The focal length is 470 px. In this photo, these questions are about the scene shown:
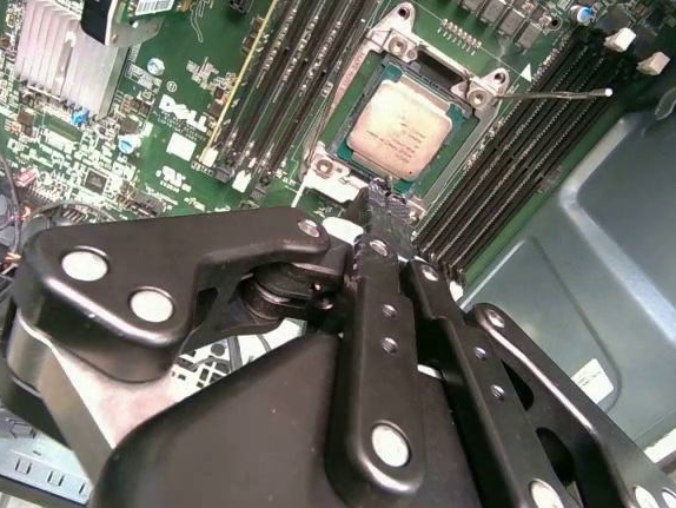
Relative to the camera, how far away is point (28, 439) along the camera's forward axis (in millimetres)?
256

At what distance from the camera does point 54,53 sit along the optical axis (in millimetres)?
220

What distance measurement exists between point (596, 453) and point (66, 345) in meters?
0.096

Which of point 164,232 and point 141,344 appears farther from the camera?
point 164,232

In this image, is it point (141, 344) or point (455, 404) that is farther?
point (455, 404)

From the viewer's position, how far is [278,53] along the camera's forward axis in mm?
220

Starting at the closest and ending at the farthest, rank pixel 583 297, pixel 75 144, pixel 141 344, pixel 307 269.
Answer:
pixel 141 344 → pixel 307 269 → pixel 583 297 → pixel 75 144

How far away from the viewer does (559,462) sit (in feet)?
0.322

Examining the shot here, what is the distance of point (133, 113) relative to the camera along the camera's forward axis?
0.796ft

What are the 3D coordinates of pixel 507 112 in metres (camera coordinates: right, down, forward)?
(0.085, -0.071, 0.231)

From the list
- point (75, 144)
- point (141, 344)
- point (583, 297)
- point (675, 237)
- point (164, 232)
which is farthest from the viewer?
point (75, 144)

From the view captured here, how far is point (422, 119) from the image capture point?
227 mm

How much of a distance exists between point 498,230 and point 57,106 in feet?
0.811

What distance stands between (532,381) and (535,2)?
0.589 feet

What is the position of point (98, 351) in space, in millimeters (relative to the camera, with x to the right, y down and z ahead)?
(-34, 14, 66)

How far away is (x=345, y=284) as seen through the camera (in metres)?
0.109

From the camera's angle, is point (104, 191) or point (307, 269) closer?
point (307, 269)

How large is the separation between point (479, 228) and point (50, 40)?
237 mm

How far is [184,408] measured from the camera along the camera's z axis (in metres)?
0.063

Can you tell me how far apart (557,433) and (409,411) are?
0.049m

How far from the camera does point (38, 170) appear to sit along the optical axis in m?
0.263

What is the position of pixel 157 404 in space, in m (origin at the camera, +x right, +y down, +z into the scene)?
(-0.026, 0.022, 0.067)

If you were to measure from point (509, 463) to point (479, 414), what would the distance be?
0.010 metres
